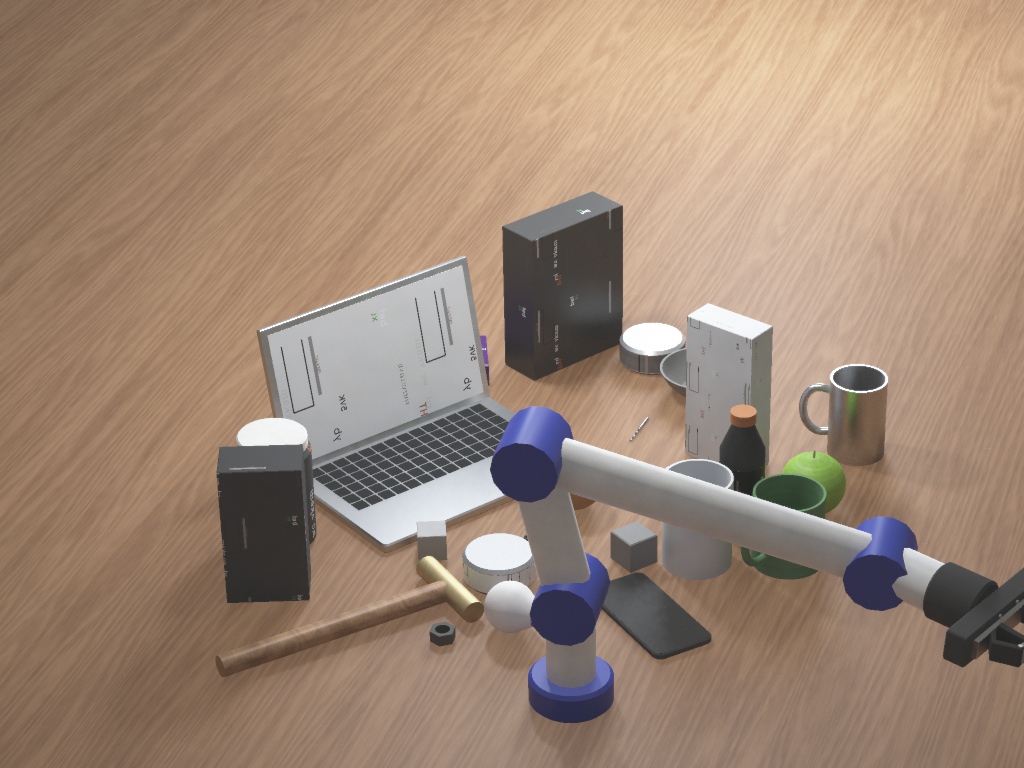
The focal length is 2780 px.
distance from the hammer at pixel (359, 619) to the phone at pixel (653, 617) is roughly 33 cm
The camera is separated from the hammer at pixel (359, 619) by 308 cm.
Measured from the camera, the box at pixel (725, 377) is 332 cm away.
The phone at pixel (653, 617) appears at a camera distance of 310 cm.
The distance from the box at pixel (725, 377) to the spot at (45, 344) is 95 cm.
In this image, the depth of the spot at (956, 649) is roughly 279 cm.
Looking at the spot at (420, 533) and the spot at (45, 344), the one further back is the spot at (45, 344).
